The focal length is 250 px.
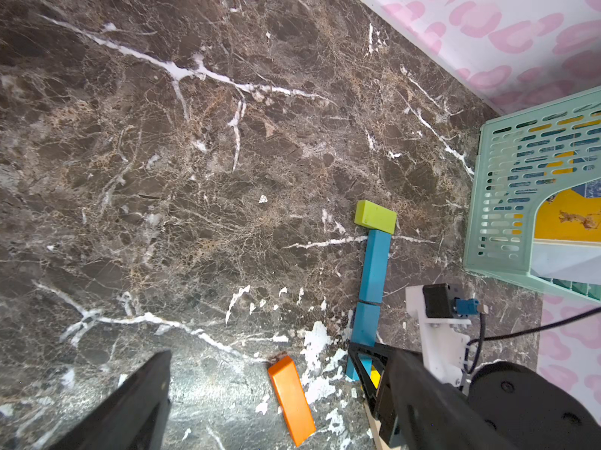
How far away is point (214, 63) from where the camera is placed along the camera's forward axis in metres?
0.255

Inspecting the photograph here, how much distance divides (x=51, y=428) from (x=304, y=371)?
0.238 meters

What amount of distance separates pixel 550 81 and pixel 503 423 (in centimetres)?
58.4

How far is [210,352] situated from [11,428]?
5.99 inches

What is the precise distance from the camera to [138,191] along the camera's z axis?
8.66 inches

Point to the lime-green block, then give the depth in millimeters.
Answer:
(375, 218), 345 millimeters

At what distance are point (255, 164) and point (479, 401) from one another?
260 mm

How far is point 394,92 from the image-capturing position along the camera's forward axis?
1.274ft

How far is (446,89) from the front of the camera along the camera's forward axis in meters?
0.451

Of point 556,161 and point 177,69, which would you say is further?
point 556,161

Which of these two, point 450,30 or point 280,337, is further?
point 450,30

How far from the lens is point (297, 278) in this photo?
304 mm

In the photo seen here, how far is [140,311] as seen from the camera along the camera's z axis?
0.724 feet

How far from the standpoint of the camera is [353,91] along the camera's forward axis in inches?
13.70

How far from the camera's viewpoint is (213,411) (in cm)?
25.3

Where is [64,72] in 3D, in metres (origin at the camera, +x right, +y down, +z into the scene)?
(-0.194, -0.118, 0.193)

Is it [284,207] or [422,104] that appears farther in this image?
[422,104]

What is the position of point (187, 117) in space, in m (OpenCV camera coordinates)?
(-0.112, -0.100, 0.241)
